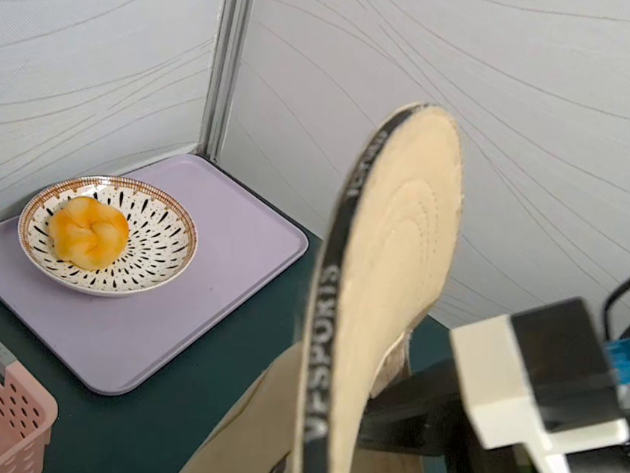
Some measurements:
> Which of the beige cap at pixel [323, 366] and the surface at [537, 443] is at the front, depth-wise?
the beige cap at pixel [323, 366]
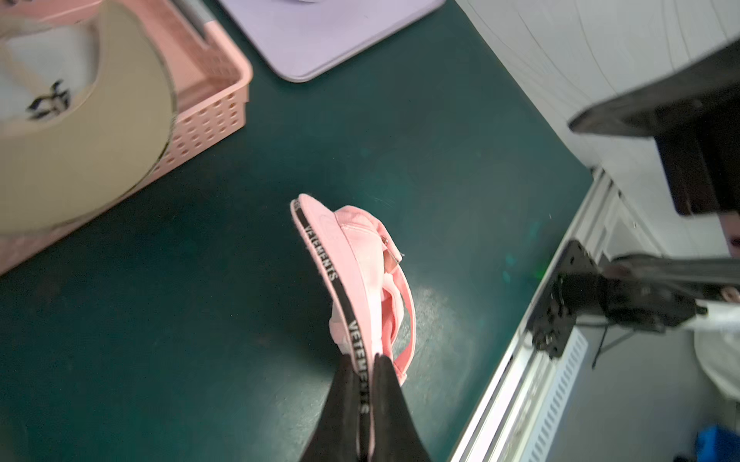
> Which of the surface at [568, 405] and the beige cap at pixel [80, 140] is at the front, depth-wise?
the beige cap at pixel [80, 140]
